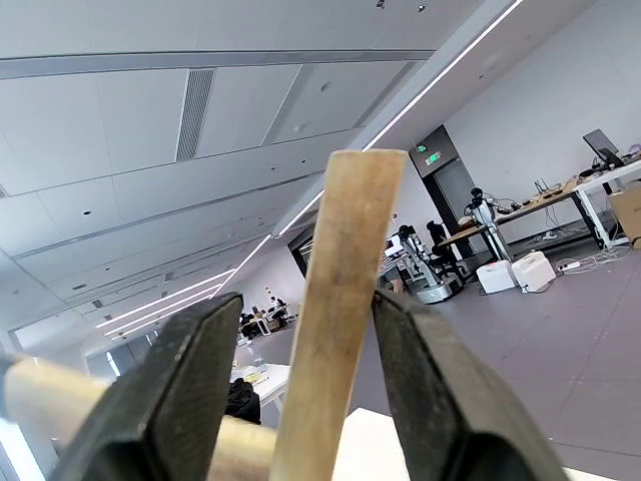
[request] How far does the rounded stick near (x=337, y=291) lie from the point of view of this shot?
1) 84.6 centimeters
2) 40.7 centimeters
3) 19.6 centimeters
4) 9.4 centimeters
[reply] 4)
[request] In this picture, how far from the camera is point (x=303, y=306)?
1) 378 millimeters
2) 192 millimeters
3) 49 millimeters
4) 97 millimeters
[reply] 4)
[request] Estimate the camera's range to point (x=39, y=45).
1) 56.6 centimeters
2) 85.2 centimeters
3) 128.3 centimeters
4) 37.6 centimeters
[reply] 3)
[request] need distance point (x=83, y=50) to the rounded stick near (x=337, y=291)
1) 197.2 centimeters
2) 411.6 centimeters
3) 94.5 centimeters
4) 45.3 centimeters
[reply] 1)
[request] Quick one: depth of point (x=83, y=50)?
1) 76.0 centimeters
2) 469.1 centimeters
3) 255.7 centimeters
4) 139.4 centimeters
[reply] 4)
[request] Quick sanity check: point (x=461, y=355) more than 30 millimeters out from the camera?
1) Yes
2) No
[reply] 1)
